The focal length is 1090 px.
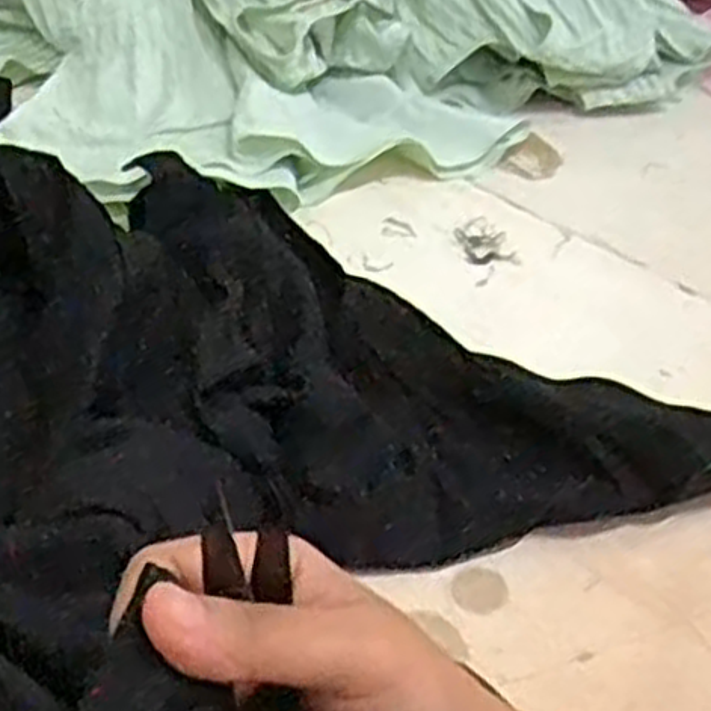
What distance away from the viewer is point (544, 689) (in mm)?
508

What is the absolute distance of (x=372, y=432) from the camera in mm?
590

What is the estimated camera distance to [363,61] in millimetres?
977

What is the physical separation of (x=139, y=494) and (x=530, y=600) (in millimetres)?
206

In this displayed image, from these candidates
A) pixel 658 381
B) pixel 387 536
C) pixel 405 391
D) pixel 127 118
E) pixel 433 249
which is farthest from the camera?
pixel 127 118

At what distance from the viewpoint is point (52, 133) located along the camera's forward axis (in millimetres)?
860

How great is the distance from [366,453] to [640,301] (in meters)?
0.288

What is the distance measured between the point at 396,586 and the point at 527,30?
638mm

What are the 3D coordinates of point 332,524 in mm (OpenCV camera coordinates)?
(-11, 83, 545)

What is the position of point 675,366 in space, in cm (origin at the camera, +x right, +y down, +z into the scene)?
(20.4, 0.6, 71.3)

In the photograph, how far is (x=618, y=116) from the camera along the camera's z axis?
1049 mm

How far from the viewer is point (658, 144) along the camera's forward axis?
1.014 metres

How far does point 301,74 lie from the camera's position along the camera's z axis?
92.9cm

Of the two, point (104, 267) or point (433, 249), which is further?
point (433, 249)

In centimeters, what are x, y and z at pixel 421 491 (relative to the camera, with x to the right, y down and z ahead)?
(3.4, 7.0, 57.4)

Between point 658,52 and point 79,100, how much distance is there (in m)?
0.563

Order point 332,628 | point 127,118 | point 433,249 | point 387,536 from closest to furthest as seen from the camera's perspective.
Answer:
point 332,628
point 387,536
point 433,249
point 127,118

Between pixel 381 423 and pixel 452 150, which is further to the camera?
pixel 452 150

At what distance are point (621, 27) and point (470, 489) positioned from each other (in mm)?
628

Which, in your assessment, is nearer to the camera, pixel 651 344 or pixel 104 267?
pixel 104 267

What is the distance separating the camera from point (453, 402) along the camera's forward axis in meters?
0.615

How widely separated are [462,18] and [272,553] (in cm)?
84.4

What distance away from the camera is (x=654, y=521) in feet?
1.952
